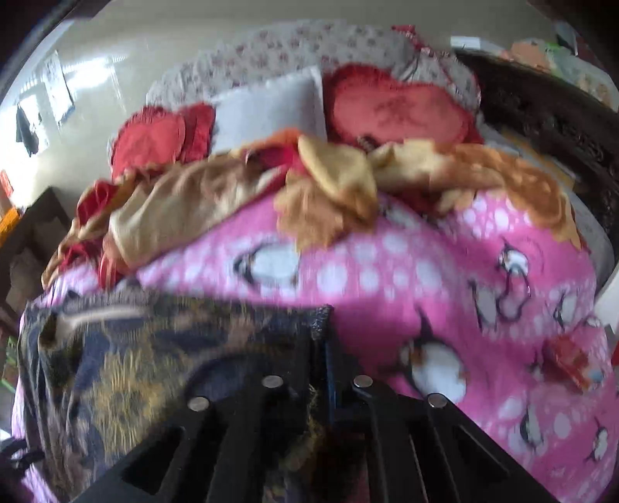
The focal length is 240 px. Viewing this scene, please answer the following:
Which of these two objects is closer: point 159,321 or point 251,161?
point 159,321

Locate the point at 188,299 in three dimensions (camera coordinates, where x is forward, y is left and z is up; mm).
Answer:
(144, 82, -17)

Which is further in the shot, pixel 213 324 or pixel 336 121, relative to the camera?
pixel 336 121

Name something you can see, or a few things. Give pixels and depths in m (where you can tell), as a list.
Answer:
- white pillow [271, 108]: 0.458 m
- dark carved headboard [542, 112]

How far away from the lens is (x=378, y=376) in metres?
0.117

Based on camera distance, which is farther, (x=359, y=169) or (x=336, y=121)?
(x=336, y=121)

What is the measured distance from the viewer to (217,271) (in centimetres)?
16.8

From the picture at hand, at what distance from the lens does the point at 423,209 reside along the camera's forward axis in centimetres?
25.6

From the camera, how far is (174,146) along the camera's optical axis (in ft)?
1.463

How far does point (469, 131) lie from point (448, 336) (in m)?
0.598

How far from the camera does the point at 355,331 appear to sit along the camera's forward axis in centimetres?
12.8

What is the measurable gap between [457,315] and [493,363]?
45 millimetres

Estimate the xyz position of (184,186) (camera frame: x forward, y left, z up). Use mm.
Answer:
(215, 134, 93)

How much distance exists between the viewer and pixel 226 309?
0.136m

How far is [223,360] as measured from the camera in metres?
0.104

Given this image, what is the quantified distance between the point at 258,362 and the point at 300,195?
0.151m

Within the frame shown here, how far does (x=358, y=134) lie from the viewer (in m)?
0.493

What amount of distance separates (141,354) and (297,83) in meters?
0.642
